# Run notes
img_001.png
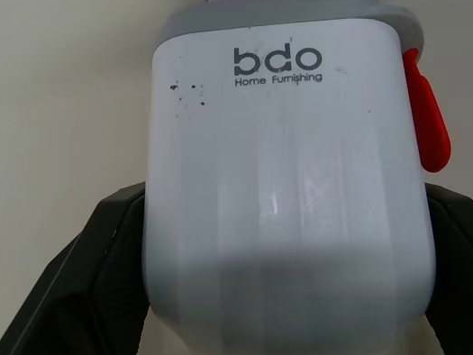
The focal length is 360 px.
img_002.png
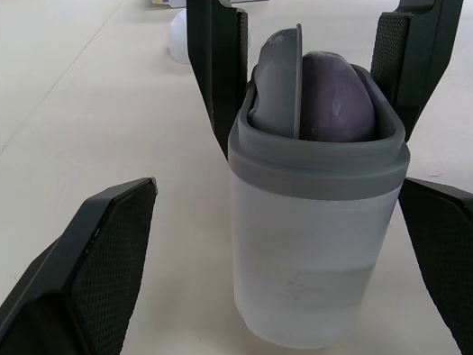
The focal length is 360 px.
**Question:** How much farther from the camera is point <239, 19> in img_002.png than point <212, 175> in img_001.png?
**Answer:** 0.9 inches.

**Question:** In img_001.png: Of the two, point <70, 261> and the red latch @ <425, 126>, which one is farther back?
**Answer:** The red latch @ <425, 126>.

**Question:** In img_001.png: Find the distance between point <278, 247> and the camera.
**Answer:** 2.6 inches.

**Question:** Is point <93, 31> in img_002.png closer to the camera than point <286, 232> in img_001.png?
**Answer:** No.

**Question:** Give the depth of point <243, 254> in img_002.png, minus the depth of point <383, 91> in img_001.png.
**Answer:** 0.8 inches.

